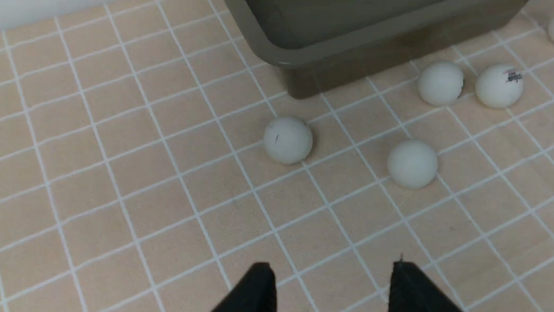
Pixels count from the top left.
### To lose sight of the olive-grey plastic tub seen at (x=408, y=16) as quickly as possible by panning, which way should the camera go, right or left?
left

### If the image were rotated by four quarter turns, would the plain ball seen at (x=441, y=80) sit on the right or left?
right

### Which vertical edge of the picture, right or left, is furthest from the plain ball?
left

